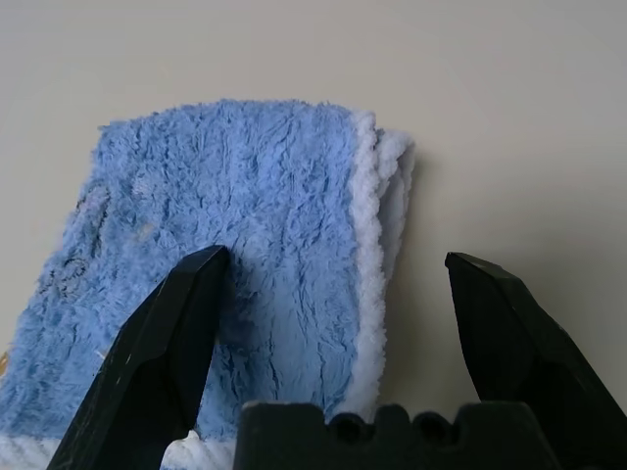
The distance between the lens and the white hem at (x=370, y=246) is 0.110 m.
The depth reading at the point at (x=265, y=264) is 0.113 m.
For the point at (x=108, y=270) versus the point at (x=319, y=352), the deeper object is the point at (x=108, y=270).
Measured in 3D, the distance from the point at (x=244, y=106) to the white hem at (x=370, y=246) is 0.067 m.
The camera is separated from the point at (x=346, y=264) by 0.110 m.
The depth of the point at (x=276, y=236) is 0.115 m.
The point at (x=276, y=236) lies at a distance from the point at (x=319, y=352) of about 0.036 m.
